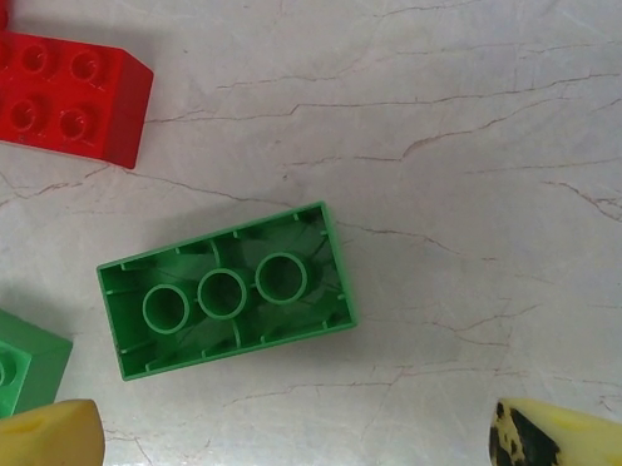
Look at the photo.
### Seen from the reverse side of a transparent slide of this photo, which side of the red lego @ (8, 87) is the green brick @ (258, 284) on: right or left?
Left.

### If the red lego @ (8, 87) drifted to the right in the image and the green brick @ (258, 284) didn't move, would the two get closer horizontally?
Yes.

